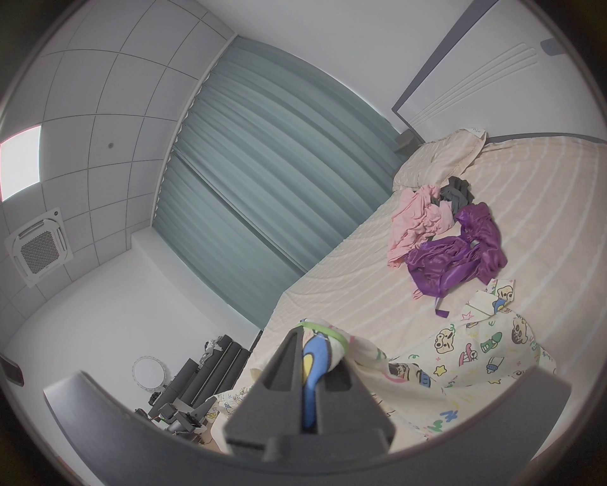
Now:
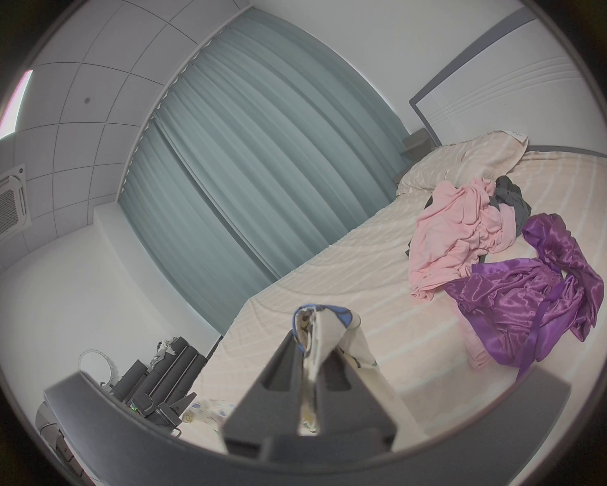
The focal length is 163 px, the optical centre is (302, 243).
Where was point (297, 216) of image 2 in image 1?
[315, 219]
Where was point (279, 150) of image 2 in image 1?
[292, 167]
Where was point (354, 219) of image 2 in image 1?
[361, 213]
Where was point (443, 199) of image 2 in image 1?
[405, 202]
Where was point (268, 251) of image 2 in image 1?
[295, 250]
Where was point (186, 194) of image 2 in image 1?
[218, 213]
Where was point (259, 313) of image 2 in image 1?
[295, 299]
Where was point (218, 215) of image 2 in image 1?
[249, 227]
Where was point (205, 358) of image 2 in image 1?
[248, 351]
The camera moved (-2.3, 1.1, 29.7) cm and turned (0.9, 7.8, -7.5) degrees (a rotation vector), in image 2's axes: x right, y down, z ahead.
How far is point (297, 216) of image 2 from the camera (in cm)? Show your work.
Match in image 1: (315, 219)
Lens distortion: small
With the camera's turn undone = (315, 219) rotated by (-0.9, -7.8, 7.5) degrees = (296, 222)
Shift in y = 222 - 216 = 6 px, too small to triangulate
Estimated depth ≈ 137.2 cm
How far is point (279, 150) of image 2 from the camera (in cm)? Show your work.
Match in image 1: (292, 167)
Lens distortion: too large to triangulate
Estimated depth ≈ 121.1 cm
